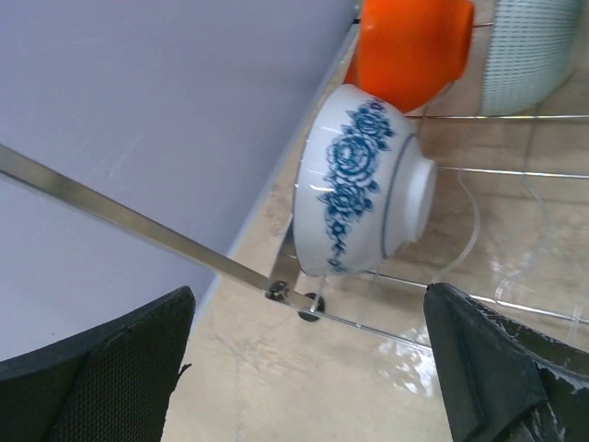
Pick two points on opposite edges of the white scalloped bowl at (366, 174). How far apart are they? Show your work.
Physical size ≈ 9.5 cm
Opposite edges: (343, 273), (386, 103)
Apparent size = √((386 - 343)² + (273 - 103)²) = 175 px
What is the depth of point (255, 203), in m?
0.441
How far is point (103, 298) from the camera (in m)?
0.352
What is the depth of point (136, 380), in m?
0.100
